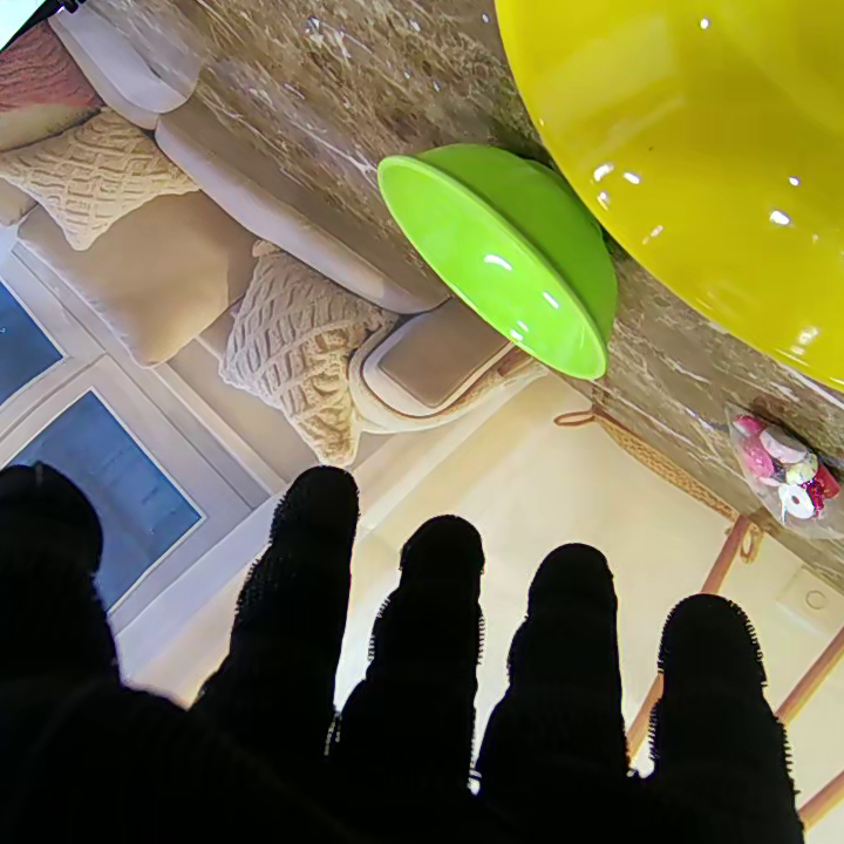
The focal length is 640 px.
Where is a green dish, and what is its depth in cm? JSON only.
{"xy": [495, 220], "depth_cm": 24.8}
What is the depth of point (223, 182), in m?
0.758
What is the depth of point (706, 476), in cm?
48.8
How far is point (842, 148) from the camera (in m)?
0.145
